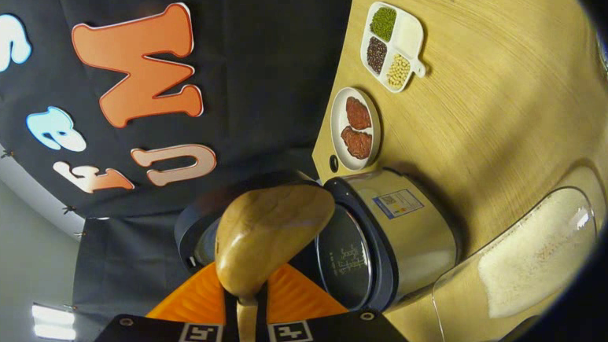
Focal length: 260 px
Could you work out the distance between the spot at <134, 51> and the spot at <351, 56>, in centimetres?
Straight line: 53.8 cm.

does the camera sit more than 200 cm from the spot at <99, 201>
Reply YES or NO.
NO

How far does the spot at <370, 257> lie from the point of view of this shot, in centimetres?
28.5 cm or so.

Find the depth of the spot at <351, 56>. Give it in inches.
About 22.5 in.

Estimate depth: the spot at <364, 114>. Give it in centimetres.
Maybe 55.8 cm.

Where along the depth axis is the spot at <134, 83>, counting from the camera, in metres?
0.495 m.

